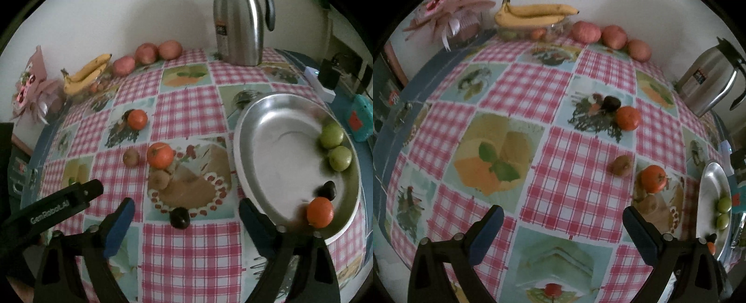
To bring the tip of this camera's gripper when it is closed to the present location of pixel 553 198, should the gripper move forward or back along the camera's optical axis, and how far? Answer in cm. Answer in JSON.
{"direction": "forward", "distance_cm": 2.6}

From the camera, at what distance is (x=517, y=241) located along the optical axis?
0.135 metres

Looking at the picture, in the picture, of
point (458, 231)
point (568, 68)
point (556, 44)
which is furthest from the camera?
point (556, 44)

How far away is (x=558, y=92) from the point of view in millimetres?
204

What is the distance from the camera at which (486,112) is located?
0.181m

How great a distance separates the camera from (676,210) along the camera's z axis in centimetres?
16.5

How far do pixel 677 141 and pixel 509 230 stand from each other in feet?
0.997

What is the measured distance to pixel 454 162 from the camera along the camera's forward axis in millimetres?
155

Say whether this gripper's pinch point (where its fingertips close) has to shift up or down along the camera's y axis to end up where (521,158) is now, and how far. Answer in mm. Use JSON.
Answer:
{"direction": "up", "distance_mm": 42}

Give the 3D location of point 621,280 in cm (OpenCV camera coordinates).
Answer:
(7.7, 14.9, 12.8)

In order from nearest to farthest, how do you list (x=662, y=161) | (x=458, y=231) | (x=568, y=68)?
1. (x=458, y=231)
2. (x=662, y=161)
3. (x=568, y=68)

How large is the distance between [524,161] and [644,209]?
15.7 centimetres

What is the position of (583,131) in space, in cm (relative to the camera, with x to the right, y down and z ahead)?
(2.8, -4.3, 18.6)

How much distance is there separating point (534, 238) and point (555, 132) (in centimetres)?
13.1

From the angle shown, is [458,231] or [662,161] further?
[662,161]

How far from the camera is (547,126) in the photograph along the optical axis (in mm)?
183

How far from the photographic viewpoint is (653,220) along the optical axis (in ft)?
0.517

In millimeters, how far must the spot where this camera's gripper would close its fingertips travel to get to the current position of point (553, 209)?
28

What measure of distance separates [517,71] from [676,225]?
1.242 ft

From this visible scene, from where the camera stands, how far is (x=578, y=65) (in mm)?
232

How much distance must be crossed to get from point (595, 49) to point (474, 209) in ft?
1.330

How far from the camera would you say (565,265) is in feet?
0.432

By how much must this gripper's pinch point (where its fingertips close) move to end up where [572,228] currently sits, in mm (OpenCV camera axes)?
(12, 36, 17)

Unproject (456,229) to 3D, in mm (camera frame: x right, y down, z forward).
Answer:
(-130, 81, 127)

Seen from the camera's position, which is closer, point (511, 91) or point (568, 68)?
point (511, 91)

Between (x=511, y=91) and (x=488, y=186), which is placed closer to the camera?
(x=488, y=186)

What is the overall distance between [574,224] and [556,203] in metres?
0.032
